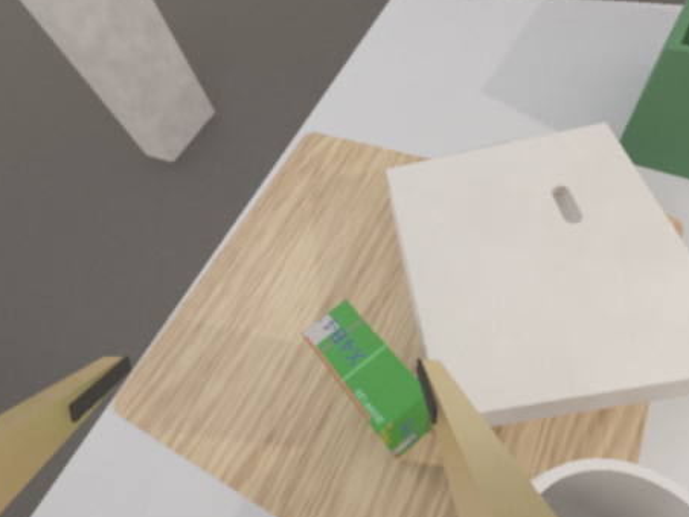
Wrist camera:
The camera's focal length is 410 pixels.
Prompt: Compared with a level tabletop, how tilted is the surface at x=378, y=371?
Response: 0°

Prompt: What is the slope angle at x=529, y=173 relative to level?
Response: 0°

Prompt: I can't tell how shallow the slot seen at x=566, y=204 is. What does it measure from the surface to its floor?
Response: 1.1 centimetres

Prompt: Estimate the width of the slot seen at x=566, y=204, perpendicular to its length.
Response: 1.4 centimetres

